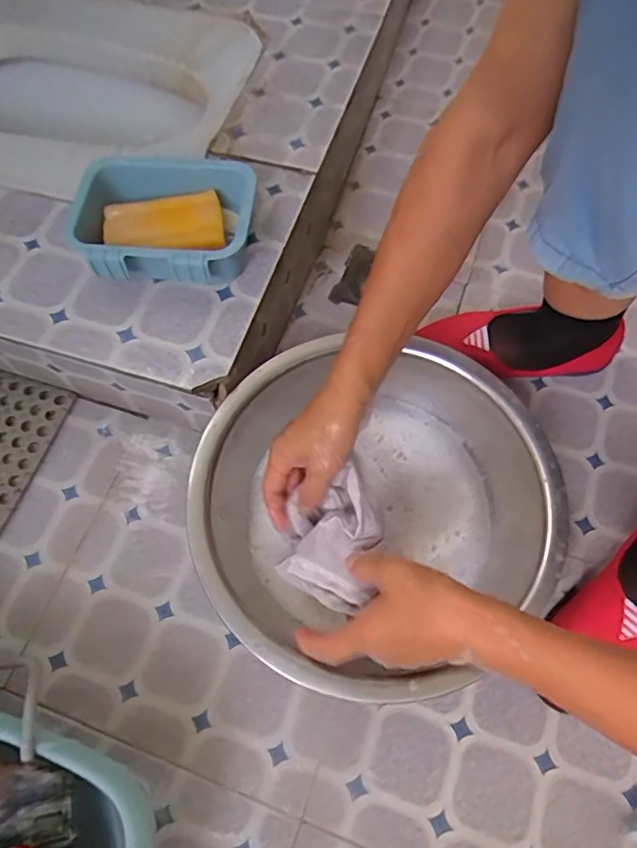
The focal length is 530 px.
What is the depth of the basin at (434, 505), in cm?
51.0
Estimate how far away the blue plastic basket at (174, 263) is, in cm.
54.6
